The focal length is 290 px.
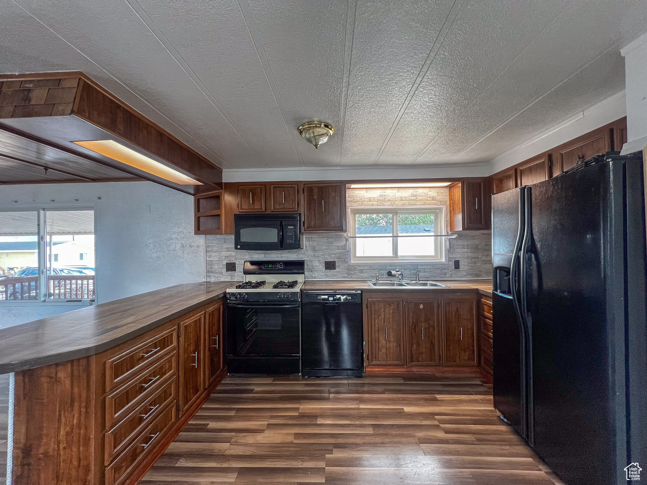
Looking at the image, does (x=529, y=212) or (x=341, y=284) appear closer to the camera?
(x=529, y=212)

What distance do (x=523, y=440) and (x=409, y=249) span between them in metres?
2.22

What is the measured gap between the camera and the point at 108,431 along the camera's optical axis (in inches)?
54.9

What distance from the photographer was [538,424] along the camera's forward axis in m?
1.72

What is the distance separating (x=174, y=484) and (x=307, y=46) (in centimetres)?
241

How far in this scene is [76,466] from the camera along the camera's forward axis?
1318 millimetres

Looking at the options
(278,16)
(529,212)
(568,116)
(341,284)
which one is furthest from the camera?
(341,284)

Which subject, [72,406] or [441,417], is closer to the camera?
[72,406]

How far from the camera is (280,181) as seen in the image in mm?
3525

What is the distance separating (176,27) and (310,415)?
2.57m

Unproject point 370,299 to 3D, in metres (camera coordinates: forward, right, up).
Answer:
(3.05, 0.50, -0.61)

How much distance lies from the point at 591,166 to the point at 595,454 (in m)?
1.31

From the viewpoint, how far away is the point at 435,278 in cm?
368

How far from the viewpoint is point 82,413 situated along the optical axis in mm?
1317

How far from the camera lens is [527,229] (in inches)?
68.8

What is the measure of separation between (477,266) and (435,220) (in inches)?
31.0

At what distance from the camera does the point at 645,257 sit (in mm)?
1225

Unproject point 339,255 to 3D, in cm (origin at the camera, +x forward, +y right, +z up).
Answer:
(372, 20, -17)

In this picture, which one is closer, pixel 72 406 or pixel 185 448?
pixel 72 406

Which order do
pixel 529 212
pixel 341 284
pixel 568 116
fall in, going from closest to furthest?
pixel 529 212 < pixel 568 116 < pixel 341 284

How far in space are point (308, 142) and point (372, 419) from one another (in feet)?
7.56

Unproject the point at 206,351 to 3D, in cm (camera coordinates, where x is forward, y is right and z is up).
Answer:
(255, -104, -97)

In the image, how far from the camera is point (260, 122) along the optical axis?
7.22ft
